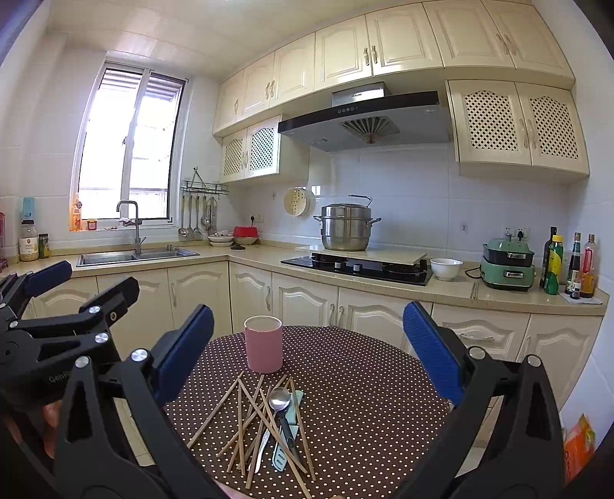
What is the distance between the spot at pixel [439, 151] and the spot at pixel [270, 241], measured point to point? (in centimeters)
Answer: The direct distance between the spot at pixel [439, 151] and the spot at pixel [270, 241] works out to 150 cm.
Which is nearer in depth, the spot at pixel [183, 315] or the spot at pixel [270, 241]?
Answer: Between the spot at pixel [183, 315] and the spot at pixel [270, 241], the one closer to the camera is the spot at pixel [183, 315].
Does the camera see the spot at pixel [237, 185] from a shorter distance than the spot at pixel [439, 151]? Reply YES or NO.
Answer: NO.
how far between the spot at pixel [185, 231] and the spot at pixel [184, 55]
(in centimeters)
Answer: The spot at pixel [185, 231] and the spot at pixel [184, 55] are 149 cm apart.
